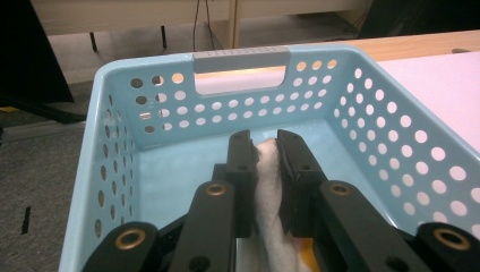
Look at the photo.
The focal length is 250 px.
Estimate how far from the lens the white cloth @ [268, 187] is. Report lengths in millimetres. A rough figure will do.

85 mm.

How far off is the basket @ [397, 129] from whoever took this picture, in millimetres? A rough figure will do.

182 mm, roughly.

What's the real length of the grey handle @ [241, 59], longest dimension, in millimetres? A rough figure will do.

My estimate is 77 mm.

will need to grip the grey handle @ [241, 59], how wide is it
Report lengths in millimetres. A rough figure will do.

16 mm

So how far away from us is the grey handle @ [241, 59] in this picture, in millimetres? A rough figure will do.

Approximately 195 mm.

